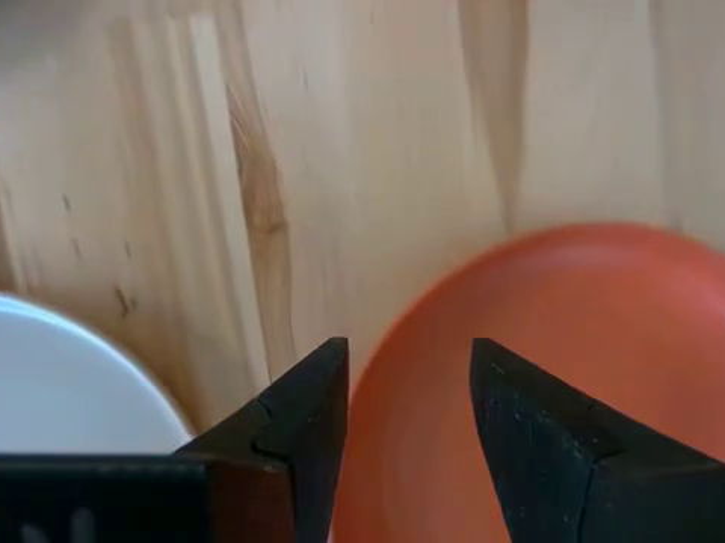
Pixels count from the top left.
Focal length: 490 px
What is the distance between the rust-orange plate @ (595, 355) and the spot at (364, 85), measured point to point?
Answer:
Around 149 millimeters.
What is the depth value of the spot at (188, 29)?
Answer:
Around 184 millimeters.
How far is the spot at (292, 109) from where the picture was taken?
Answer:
Around 190 millimeters.
